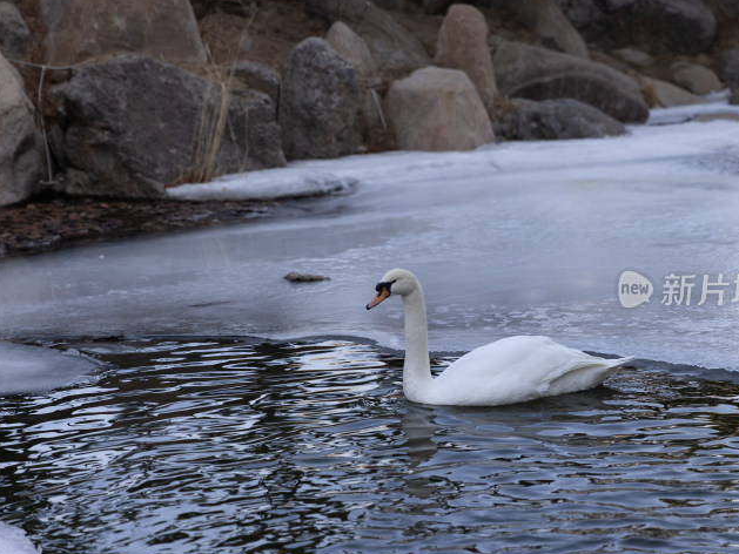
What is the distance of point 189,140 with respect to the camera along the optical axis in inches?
519

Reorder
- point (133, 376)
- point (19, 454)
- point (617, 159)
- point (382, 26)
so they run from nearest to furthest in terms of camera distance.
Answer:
point (19, 454) → point (133, 376) → point (617, 159) → point (382, 26)

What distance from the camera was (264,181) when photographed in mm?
12771

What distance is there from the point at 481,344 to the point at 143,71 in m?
7.94

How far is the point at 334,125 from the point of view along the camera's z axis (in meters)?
15.2

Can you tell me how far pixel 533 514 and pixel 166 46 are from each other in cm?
1168

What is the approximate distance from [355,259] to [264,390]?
3.22m

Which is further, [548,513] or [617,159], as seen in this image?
[617,159]

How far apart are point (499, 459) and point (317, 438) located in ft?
2.67

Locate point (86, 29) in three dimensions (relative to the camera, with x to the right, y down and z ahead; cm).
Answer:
(-348, -304, 1412)

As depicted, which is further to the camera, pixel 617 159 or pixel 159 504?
pixel 617 159

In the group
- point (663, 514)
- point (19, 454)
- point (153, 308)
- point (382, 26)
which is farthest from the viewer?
point (382, 26)

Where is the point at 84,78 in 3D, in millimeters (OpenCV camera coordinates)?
(-3167, -2210, 12743)

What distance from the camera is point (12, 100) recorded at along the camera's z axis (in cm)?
1229

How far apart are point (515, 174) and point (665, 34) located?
55.8ft

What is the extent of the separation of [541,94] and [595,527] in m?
16.5

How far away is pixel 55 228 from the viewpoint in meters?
11.2

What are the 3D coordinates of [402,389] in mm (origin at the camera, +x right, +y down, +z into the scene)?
(166, 564, 5699)

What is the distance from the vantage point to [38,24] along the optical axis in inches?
571

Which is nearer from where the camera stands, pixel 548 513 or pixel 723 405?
pixel 548 513

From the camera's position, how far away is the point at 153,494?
14.2 feet

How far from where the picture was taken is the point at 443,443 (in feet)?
16.0

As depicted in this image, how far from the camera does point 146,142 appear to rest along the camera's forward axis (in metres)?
12.9
